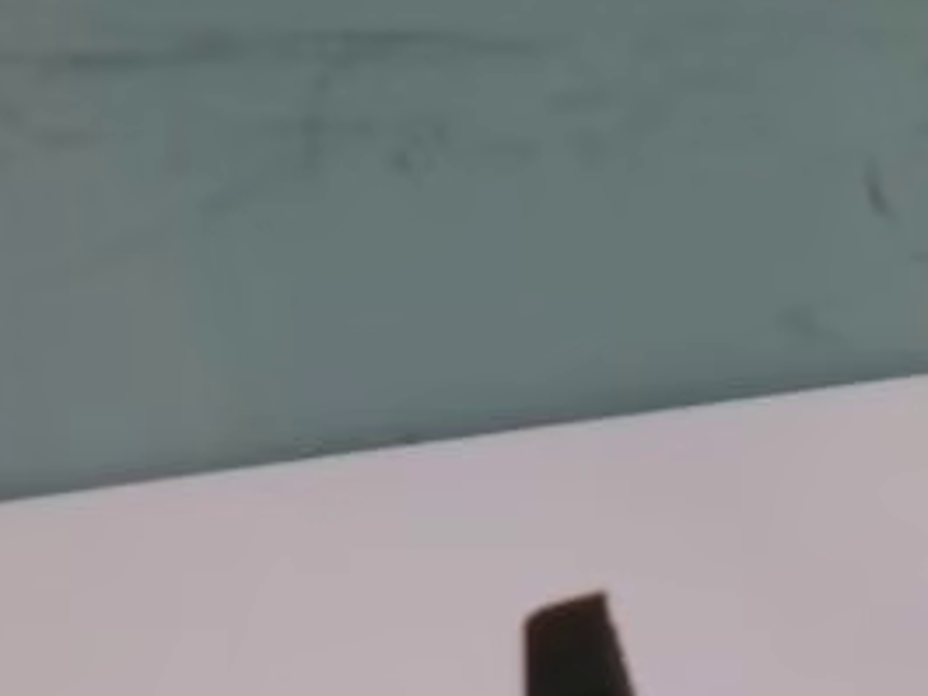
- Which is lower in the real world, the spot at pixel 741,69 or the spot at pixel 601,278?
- the spot at pixel 601,278
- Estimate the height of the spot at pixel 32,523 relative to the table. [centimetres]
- roughly 0.0 cm
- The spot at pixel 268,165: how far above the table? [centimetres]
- roughly 7.1 cm
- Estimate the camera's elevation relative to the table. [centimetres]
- roughly 20.5 cm
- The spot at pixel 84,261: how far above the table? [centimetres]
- roughly 5.3 cm
